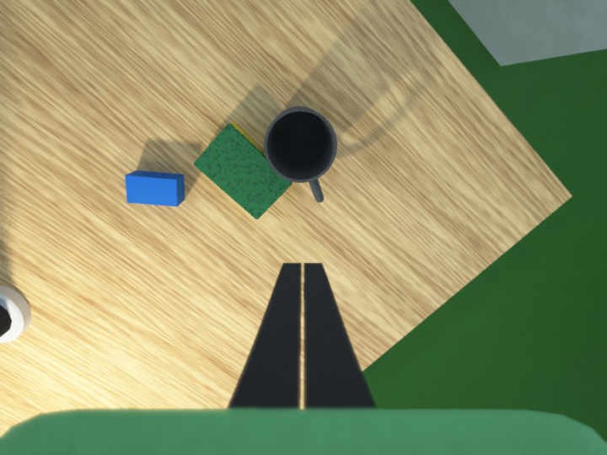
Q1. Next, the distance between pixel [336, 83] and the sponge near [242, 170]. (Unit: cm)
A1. 15.6 centimeters

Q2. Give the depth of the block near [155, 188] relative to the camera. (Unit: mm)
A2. 437 millimeters

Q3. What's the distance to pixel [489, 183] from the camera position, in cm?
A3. 47.8 centimeters

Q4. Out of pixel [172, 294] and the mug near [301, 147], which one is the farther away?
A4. pixel [172, 294]

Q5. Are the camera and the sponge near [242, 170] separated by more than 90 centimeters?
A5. no

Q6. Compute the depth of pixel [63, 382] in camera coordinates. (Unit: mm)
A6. 574 millimeters

